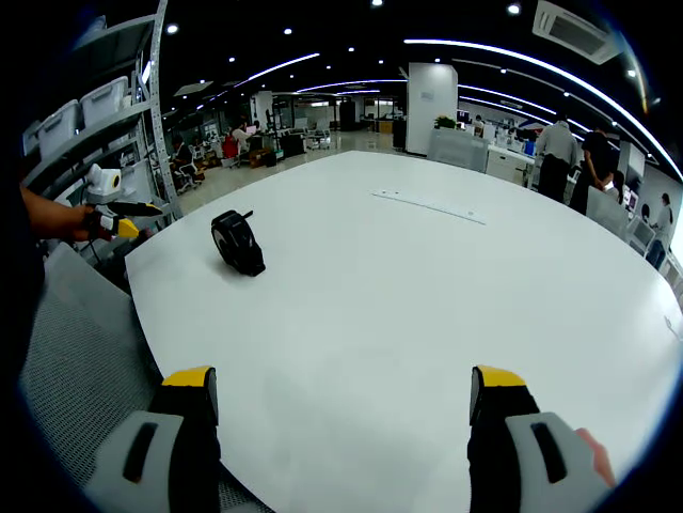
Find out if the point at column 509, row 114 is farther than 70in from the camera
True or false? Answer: True.
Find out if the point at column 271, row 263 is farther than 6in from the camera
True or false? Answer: True.
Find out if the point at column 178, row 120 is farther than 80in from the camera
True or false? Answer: True.
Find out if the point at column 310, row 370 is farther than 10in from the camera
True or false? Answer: False.
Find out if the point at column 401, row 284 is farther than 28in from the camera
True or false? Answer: False.
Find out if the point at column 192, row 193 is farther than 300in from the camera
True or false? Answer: False.
